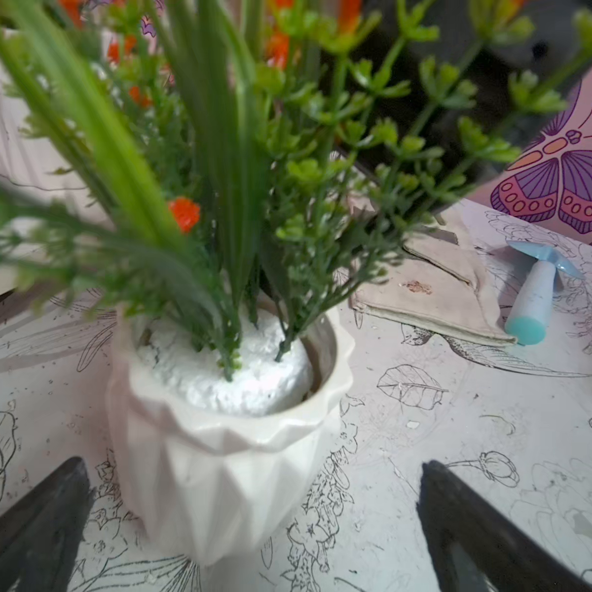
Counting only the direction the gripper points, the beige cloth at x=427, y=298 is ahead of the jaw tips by 7.9 in.
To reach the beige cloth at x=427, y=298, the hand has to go right.
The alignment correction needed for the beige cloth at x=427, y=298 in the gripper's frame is 6.1 in right and 2.1 in down.
